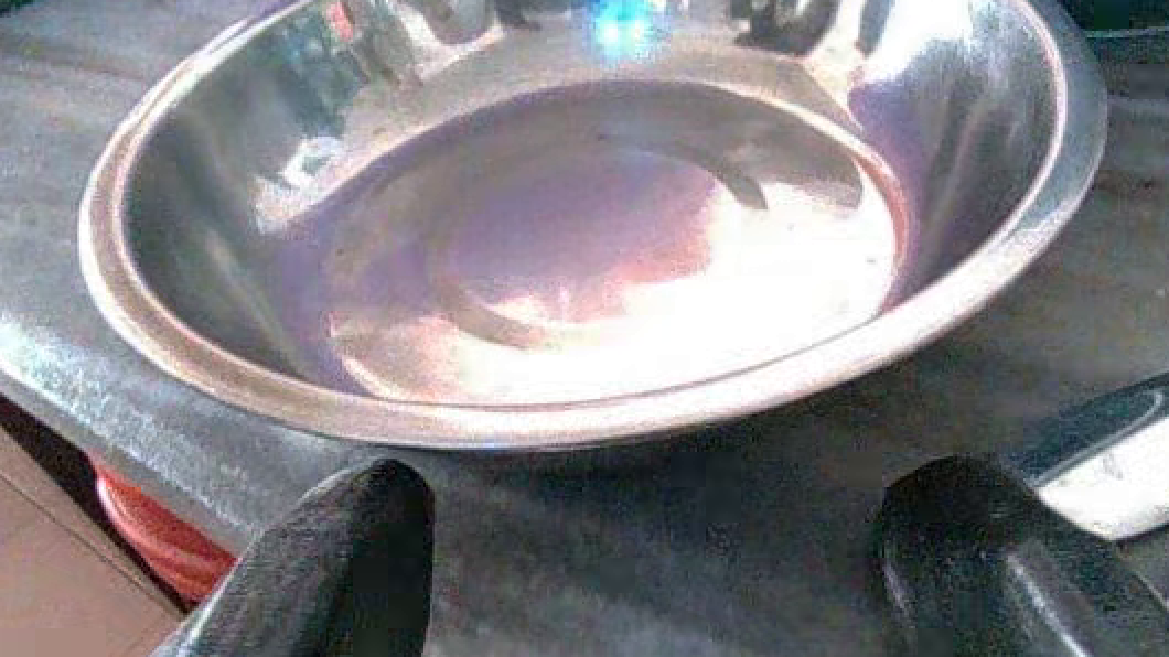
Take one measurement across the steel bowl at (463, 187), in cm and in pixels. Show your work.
Physical size ~ 13.4 cm
Edges: (89, 187), (1086, 187)
Size in the image = 1086 - 89 = 997 px
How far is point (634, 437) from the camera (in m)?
0.085
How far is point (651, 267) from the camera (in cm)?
15.0
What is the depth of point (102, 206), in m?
0.128
